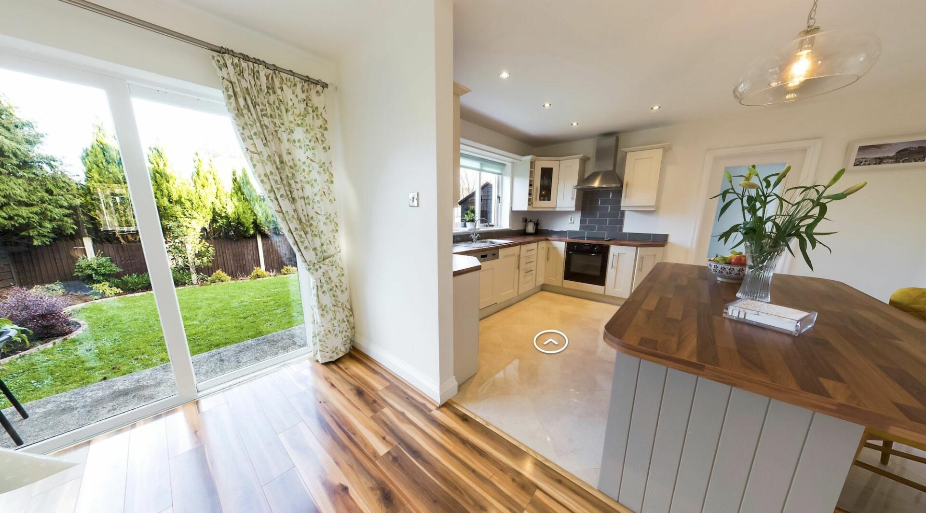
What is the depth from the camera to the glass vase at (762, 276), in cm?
120.9
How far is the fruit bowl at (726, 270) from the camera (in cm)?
156.4
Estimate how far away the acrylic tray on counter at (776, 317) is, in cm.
99.5
